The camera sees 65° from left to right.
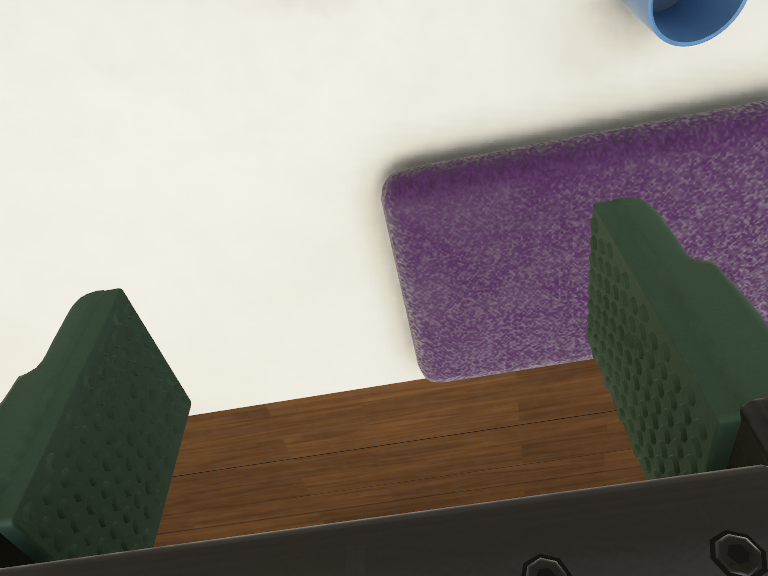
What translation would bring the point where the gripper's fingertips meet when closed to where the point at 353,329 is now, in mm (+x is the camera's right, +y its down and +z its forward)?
(-32, 43, 574)

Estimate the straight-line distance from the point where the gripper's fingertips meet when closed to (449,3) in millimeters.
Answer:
425

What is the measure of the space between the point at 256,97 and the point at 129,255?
22.6 centimetres

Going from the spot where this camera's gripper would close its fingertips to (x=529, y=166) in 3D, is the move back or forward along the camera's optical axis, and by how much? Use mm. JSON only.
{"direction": "forward", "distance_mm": 399}

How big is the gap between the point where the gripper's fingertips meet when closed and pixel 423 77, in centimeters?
43.2

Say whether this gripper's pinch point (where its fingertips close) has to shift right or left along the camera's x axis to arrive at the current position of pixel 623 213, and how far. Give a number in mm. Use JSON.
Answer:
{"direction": "right", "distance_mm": 47}

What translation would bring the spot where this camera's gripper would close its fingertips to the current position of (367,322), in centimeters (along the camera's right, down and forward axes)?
(-1.6, 3.4, 56.8)

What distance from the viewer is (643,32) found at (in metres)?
0.502

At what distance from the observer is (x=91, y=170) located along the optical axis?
562mm

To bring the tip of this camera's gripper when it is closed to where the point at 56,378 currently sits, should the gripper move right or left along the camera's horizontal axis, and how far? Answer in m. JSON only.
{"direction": "left", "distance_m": 0.053}

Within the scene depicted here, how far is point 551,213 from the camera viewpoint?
0.554m

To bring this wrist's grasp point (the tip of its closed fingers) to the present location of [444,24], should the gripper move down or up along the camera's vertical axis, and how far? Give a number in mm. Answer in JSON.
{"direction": "up", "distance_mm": 221}

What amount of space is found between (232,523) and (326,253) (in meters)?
2.062

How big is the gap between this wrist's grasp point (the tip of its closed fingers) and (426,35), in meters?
0.426

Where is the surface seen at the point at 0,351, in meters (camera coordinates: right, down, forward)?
(-0.449, 0.074, 0.704)

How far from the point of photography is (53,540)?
91mm

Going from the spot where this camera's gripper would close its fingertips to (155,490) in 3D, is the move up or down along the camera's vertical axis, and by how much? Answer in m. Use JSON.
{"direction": "down", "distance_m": 0.036}

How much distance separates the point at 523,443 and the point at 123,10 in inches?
76.42

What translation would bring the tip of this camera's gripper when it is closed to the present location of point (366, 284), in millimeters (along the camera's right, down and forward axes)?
(-16, -10, 532)

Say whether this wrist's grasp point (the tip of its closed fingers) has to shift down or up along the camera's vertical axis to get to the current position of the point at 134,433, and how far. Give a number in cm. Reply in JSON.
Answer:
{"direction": "down", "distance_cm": 2.3}
